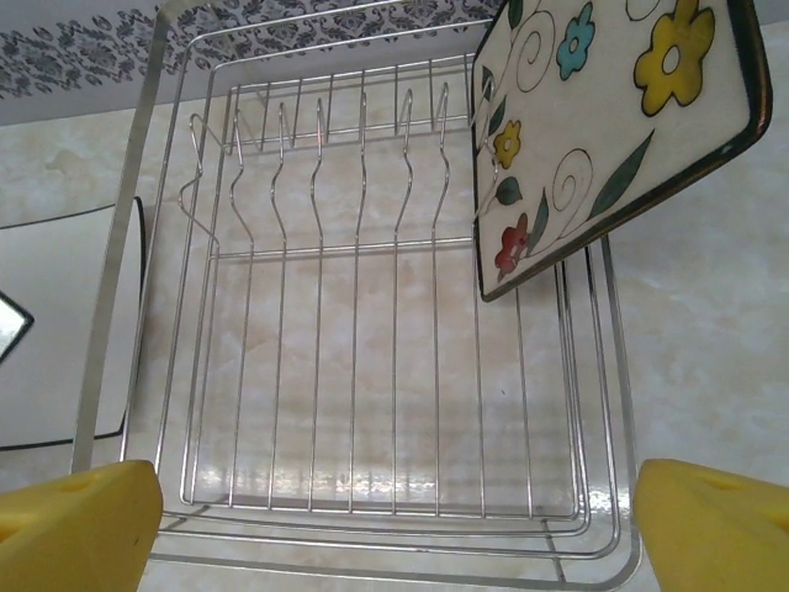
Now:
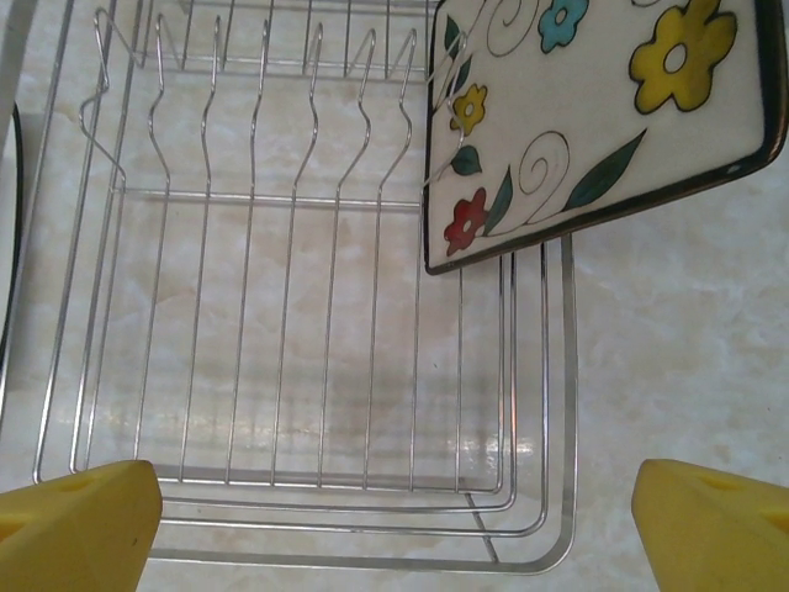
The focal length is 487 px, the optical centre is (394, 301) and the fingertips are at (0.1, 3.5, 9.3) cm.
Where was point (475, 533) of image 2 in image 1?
[546, 554]
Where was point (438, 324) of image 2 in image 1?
[501, 351]
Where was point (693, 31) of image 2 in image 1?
[681, 32]
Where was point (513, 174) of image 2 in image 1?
[548, 195]
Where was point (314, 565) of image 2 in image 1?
[382, 578]
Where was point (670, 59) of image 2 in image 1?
[666, 62]
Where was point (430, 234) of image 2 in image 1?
[483, 264]
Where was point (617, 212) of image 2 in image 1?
[633, 211]
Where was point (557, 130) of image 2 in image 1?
[580, 146]
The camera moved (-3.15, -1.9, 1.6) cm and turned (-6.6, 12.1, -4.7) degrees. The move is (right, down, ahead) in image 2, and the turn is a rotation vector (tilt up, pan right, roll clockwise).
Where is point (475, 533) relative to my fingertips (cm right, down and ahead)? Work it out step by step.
Same point in image 1: (546, 554)
Lens distortion: small
Without the rotation = (546, 554) rotated by (6.6, -12.1, 4.7) degrees = (417, 485)
Shift in x = 417 − 475 = -58 px
Pixels from centre = 417 − 394 = 23 px
Depth = (focal length × move right − pixels from centre × move ahead) / shift = (487 × (-3.15) − 23 × 1.6) / (-58) = (-1534.05 − 36.8) / (-58) = -1570.85 / (-58) = 27.1 cm
Right of the camera = (x − centre x) × depth / focal length = (475 − 394) × 27.1 / 487 = 4.5 cm
Down from the camera = (y − centre y) × depth / focal length = (533 − 301) × 27.1 / 487 = 12.9 cm
Offset = (right, down, depth) − fingertips = (4.5, 12.9, 27.1) − (0.1, 3.5, 9.3) = (4.4, 9.4, 17.8) cm
If I closed now, would that point be between the fingertips? no
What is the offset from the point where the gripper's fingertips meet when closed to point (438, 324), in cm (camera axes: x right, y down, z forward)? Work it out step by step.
Same point in image 1: (501, 351)
Lens distortion: small
Without the rotation = (501, 351) rotated by (6.6, -12.1, 4.7) degrees = (394, 298)
Shift in x = 394 − 438 = -44 px
Pixels from centre = 394 − 394 = 0 px
Depth = (focal length × move right − pixels from centre × move ahead) / shift = (487 × (-3.15) − 0 × 1.6) / (-44) = (-1534.05 − 0) / (-44) = -1534.05 / (-44) = 34.9 cm
Right of the camera = (x − centre x) × depth / focal length = (438 − 394) × 34.9 / 487 = 3.2 cm
Down from the camera = (y − centre y) × depth / focal length = (324 − 301) × 34.9 / 487 = 1.6 cm
Offset = (right, down, depth) − fingertips = (3.2, 1.6, 34.9) − (0.1, 3.5, 9.3) = (3.1, -1.9, 25.6) cm
If I closed now, would that point be between the fingertips? no
